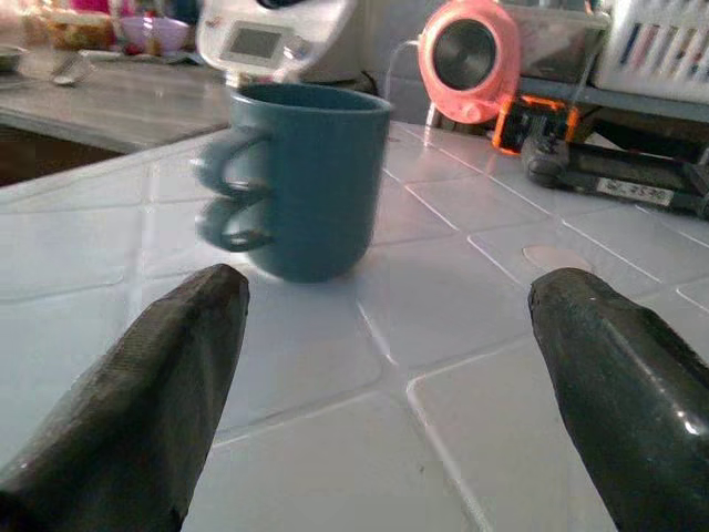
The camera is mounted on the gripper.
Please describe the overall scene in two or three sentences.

A teal mug stands on a white tiled surface, with two dark gripper fingers reaching in from the lower corners. Behind it are a white appliance with a small display, a round pink device with a dark centre, some black and orange equipment, and a white slotted basket. A grey counter holding assorted items is visible at the upper left.

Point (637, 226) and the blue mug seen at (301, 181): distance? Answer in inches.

Around 12.3 inches, point to point.

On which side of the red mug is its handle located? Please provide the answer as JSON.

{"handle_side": "left", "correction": "The mug is teal, not red."}

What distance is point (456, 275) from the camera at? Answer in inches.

About 10.3 inches from the camera.

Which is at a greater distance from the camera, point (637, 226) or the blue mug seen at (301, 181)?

My answer is point (637, 226).

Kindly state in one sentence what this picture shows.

The picture shows a teal mug on a white tiled surface between two dark gripper fingers, with various devices and containers in the background.

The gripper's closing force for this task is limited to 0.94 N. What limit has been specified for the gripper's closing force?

0.94 N

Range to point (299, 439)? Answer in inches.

About 5.9 inches.

